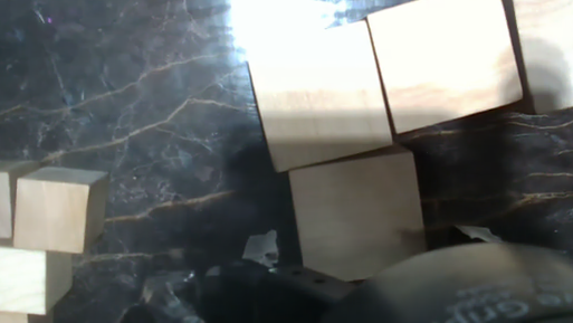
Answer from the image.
Question: What's the minimum gripper opening that fits around the tan block at pixel (x=315, y=75)? In m, please. Leave out the unit.
Answer: 0.047

Question: If I'm looking through this camera, how far away is the tan block at pixel (x=315, y=75)? In m, please. Leave out the unit.
Answer: 0.194

